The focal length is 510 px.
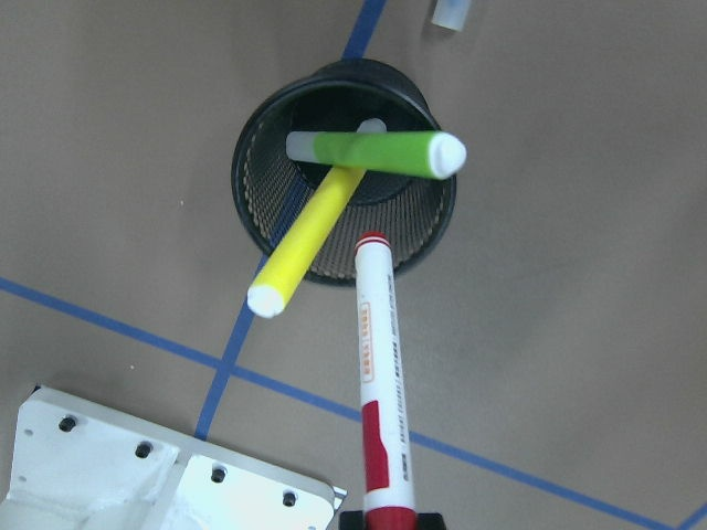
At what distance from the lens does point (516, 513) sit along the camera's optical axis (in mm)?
408

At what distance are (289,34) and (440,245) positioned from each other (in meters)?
0.14

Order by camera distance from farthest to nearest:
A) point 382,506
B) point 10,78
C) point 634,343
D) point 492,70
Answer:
point 634,343, point 10,78, point 492,70, point 382,506

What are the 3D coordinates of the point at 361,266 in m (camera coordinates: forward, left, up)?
(0.189, -0.003, 0.000)

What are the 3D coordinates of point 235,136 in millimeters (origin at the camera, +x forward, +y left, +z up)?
(288, 66, 74)

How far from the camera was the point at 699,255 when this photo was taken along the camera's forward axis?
0.978 feet

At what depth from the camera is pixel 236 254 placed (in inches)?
12.70

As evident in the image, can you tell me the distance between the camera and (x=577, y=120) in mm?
270

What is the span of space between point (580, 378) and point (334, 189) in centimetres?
23.2

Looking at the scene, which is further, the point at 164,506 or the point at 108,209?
the point at 164,506

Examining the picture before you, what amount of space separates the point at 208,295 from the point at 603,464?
12.20 inches

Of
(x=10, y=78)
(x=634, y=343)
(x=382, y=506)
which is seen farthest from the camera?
(x=634, y=343)

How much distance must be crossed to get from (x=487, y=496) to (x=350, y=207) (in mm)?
269

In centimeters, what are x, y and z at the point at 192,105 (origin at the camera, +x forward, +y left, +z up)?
(28.2, 8.8, 8.9)

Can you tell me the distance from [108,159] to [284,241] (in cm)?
16.7

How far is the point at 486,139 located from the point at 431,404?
7.42 inches

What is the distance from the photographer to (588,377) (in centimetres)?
34.3

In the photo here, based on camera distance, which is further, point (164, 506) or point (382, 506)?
point (164, 506)

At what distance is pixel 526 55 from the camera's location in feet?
0.84

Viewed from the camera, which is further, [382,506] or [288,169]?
[288,169]

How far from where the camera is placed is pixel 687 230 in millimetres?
292

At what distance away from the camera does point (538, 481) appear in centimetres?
39.0

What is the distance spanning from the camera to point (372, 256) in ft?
0.62
